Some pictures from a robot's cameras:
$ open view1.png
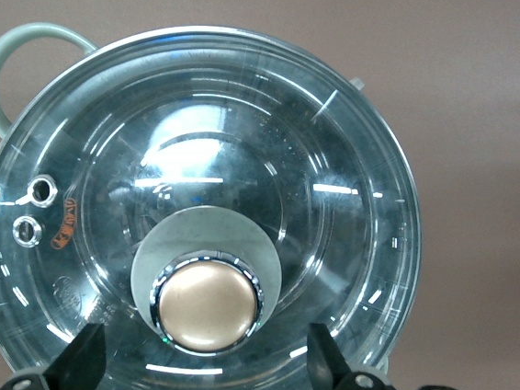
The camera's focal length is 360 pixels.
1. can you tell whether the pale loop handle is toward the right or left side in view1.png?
Left.
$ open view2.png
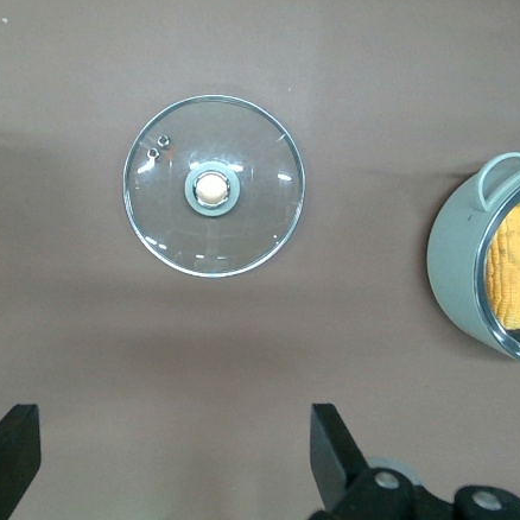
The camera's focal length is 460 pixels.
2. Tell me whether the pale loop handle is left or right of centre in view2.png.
Right.
